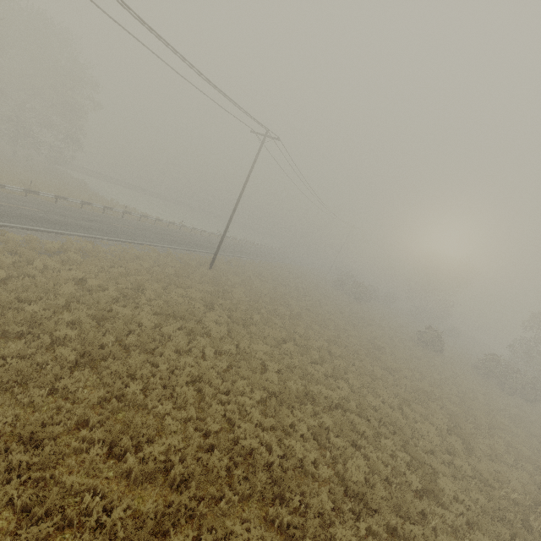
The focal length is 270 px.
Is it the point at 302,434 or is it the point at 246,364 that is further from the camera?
the point at 246,364

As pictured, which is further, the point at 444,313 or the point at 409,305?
the point at 409,305

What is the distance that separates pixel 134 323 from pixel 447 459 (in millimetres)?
14179

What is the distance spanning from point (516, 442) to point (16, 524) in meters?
21.5

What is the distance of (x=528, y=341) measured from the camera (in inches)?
1129

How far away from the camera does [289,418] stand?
31.2 feet

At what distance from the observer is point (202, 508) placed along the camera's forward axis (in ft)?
18.4

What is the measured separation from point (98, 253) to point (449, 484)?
20.1 m

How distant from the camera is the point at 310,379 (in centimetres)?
1280

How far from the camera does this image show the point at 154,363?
9.45m

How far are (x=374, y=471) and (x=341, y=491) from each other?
7.21 feet

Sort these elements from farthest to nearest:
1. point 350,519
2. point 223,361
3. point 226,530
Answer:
point 223,361 → point 350,519 → point 226,530

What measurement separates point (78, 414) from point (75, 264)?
917 cm

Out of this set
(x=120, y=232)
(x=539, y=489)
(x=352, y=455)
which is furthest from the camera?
(x=120, y=232)

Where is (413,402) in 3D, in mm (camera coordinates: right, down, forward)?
(8148, 7523, 15383)

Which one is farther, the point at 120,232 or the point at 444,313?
the point at 444,313

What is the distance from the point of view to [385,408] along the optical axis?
12438 mm

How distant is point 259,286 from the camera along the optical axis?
78.1ft

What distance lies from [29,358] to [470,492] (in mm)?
14811
